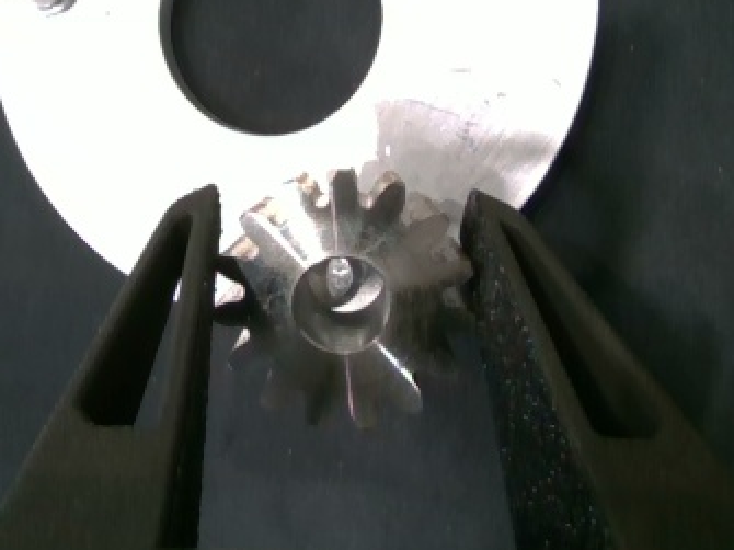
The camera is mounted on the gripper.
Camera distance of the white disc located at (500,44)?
approximately 5.9 in
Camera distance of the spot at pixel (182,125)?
approximately 6.2 in
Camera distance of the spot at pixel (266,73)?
approximately 6.3 in
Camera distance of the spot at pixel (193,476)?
approximately 3.2 in
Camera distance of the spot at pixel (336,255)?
approximately 4.2 in
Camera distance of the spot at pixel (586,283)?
approximately 6.6 in
